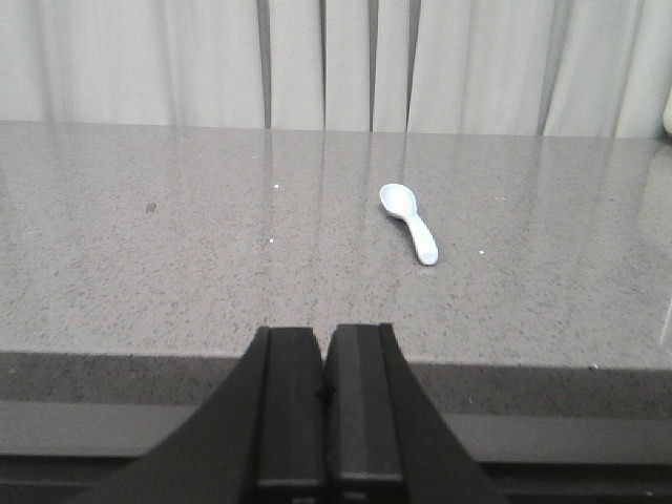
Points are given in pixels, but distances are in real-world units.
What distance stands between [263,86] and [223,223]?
0.448 meters

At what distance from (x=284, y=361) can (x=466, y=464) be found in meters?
0.039

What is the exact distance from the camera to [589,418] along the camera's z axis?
329 millimetres

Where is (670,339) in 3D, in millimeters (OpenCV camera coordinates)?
(225, 71, 339)

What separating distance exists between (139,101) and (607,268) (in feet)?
2.522

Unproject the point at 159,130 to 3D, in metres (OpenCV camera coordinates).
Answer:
(-0.275, -0.168, 0.870)

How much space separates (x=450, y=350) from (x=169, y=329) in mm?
179

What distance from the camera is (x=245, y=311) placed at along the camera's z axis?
14.10 inches

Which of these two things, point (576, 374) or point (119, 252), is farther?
point (119, 252)

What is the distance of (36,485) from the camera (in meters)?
0.346

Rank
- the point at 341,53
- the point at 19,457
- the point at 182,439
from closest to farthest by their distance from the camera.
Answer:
the point at 182,439
the point at 19,457
the point at 341,53

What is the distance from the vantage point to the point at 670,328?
351 millimetres

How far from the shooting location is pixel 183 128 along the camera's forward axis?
88.3 centimetres

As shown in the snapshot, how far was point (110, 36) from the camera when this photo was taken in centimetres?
86.8

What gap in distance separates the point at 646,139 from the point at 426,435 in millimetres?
989

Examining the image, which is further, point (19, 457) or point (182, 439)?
point (19, 457)

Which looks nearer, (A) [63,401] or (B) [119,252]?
(A) [63,401]

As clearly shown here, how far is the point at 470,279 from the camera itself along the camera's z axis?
0.409m

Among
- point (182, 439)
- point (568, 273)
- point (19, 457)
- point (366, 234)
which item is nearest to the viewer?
point (182, 439)

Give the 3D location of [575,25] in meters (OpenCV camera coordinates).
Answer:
(0.400, -0.326, 0.829)

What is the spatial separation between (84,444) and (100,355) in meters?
0.077

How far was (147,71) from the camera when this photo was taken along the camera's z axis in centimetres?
88.6

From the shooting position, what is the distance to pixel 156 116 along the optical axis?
90.9 cm
